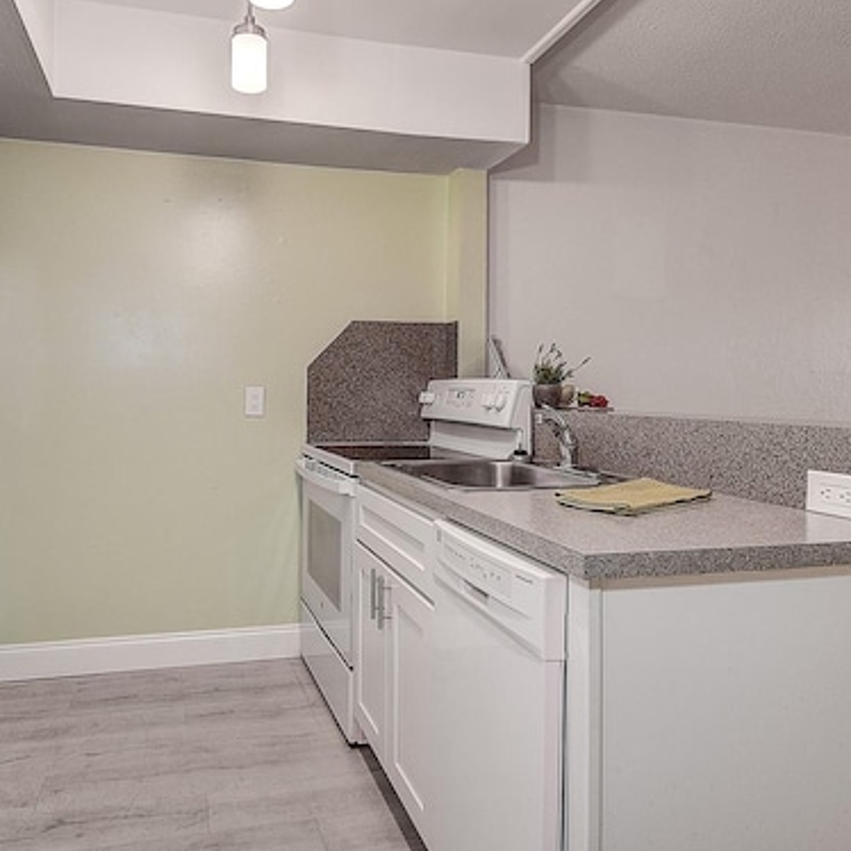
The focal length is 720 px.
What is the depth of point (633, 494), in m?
1.526
